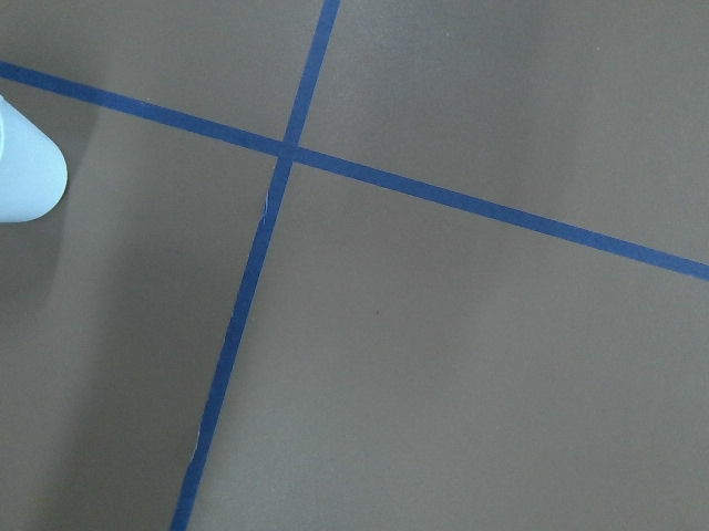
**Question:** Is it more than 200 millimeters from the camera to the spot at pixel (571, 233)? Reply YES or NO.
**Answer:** YES

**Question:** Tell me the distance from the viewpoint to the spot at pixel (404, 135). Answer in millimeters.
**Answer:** Looks like 334 millimeters.

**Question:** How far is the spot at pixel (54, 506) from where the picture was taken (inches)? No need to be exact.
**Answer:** Somewhere near 12 inches.

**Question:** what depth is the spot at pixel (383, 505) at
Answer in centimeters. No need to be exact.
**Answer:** 33 centimeters.

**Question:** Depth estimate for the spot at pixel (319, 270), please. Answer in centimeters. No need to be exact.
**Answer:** Estimated at 33 centimeters.

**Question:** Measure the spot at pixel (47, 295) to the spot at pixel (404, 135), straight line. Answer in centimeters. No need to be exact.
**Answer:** ~25 centimeters

